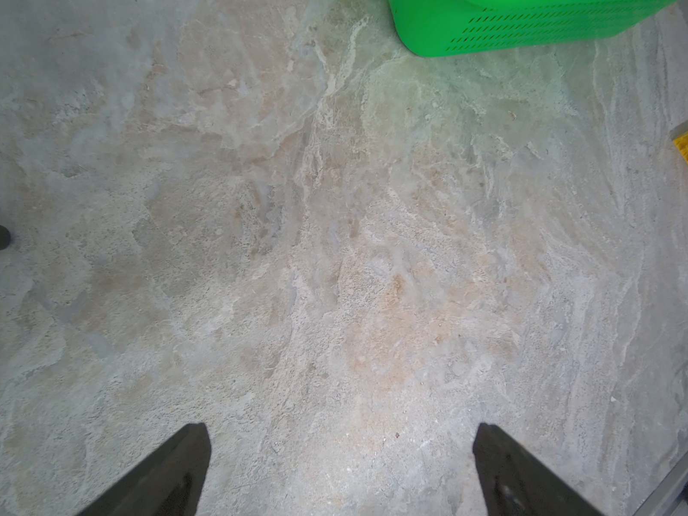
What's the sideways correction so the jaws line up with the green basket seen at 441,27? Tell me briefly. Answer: Around 8.6 cm to the right.
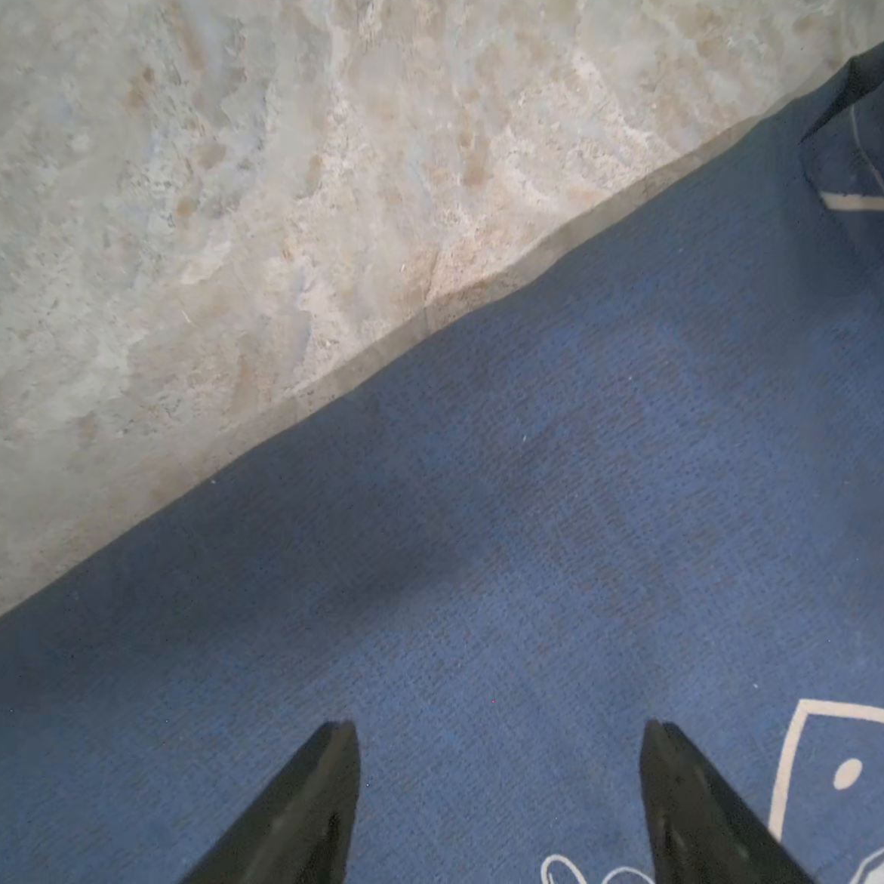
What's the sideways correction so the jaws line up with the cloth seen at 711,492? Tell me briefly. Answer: Around 6.4 cm to the right.
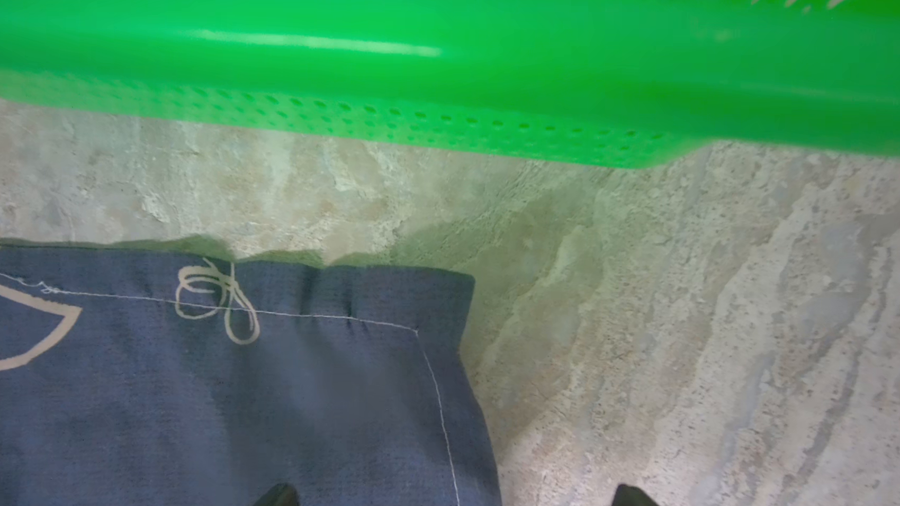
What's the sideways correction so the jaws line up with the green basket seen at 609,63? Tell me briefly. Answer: Around 2.0 cm to the right.
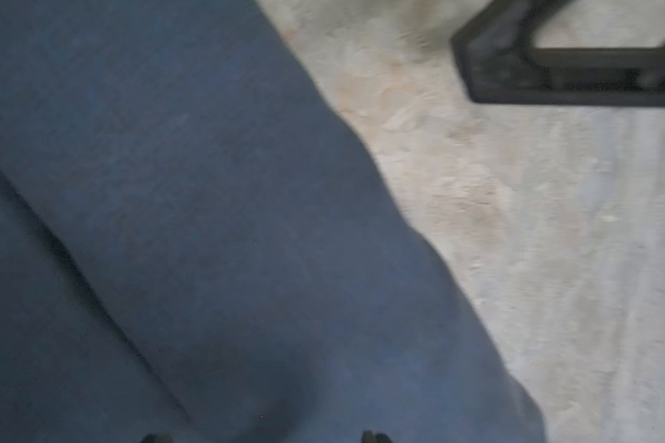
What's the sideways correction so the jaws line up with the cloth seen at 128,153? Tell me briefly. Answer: Around 4.2 cm to the left.
